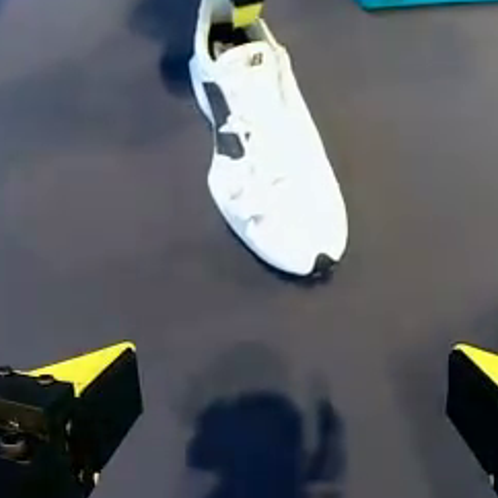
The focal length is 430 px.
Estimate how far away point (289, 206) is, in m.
0.36
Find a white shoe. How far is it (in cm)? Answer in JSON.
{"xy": [274, 188], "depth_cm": 35.9}
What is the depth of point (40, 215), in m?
0.40
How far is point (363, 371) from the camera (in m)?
0.38
